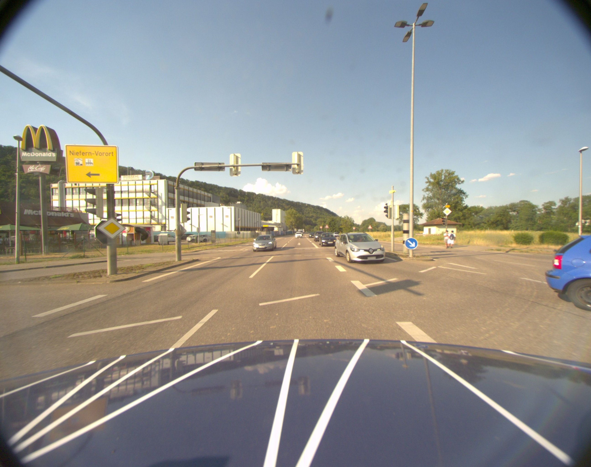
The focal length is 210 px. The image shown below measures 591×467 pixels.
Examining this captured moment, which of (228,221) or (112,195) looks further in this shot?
(112,195)

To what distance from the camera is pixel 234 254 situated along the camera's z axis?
1740cm

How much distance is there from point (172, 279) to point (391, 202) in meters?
12.8

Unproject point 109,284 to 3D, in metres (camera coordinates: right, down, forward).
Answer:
(-6.49, 1.69, 7.18)

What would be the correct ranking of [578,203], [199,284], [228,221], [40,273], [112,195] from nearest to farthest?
[199,284], [40,273], [578,203], [228,221], [112,195]

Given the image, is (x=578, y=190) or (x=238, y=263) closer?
(x=238, y=263)

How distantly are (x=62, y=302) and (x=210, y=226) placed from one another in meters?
59.3

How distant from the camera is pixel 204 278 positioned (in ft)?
26.7

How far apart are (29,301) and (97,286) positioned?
1.44 m

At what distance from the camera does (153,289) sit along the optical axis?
6638 millimetres

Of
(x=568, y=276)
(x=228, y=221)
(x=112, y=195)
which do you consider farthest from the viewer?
(x=112, y=195)

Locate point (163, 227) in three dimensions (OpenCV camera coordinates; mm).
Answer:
(-40683, -2408, 63488)

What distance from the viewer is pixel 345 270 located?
28.7ft

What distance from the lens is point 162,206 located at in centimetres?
6322

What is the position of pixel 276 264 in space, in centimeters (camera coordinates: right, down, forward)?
(-107, 152, 1108)

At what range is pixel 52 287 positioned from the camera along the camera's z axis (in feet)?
23.3

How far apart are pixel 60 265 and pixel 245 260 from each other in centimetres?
1157

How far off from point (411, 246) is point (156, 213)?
7206cm

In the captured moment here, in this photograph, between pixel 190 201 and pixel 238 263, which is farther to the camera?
pixel 190 201

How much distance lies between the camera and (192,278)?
26.8 ft

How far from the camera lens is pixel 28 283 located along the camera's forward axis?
7805mm

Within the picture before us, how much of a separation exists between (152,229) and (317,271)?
38590 mm

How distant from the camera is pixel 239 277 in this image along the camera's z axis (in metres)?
8.00
